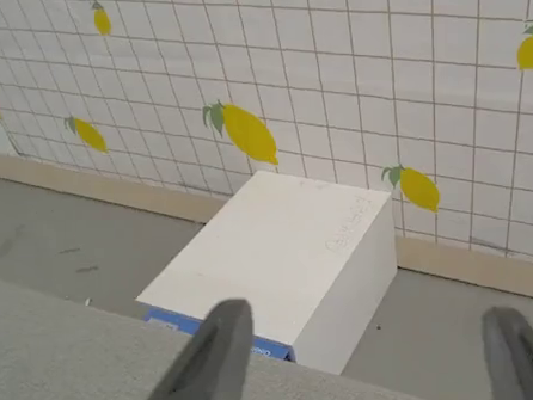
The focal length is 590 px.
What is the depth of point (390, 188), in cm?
80.8
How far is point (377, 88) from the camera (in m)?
0.716
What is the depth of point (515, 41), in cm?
61.0
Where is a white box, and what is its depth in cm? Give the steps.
Position in the image: (292, 251)
Endpoints: (196, 236), (385, 290)
Apparent size = √((385 - 196)² + (290 - 236)²) = 197 px
Actual size ≈ 27.1 cm
Depth = focal length · actual size / apparent size = 590 · 27.1 / 197 = 81.2 cm
